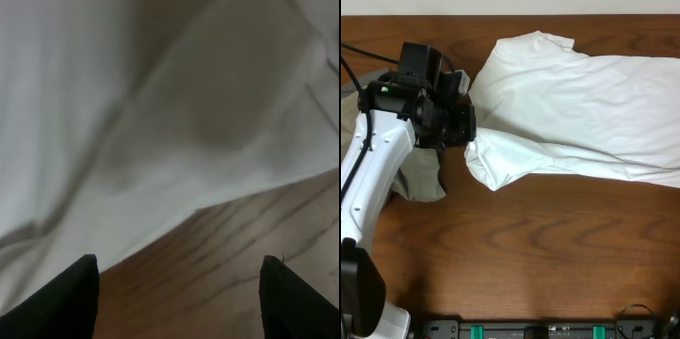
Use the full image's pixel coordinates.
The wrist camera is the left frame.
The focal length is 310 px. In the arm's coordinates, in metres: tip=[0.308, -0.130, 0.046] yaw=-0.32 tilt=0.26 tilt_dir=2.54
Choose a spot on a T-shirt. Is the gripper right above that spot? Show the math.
T-shirt: pixel (324, 112)
Where the gripper would land: (210, 200)
Offset right in the picture ≈ 0.044 m
Offset up in the picture ≈ 0.045 m
Picture right, in the arm's axes = (cos(yaw), sin(yaw)) = (cos(-0.32), sin(-0.32)) = (0.949, -0.315)
Picture up, in the arm's axes = (-sin(yaw), cos(yaw)) = (0.315, 0.949)
Move = offset right × picture right + offset up × picture up = 0.044 × (0.949, -0.315) + 0.045 × (0.315, 0.949) = (0.056, 0.029) m
Goal = tip + move = (0.308, -0.130) + (0.056, 0.029) = (0.364, -0.101) m
Distance to move = √(0.056² + 0.029²) = 0.063 m
Lined up (within 0.02 m)? 0.063 ≥ 0.02, so no
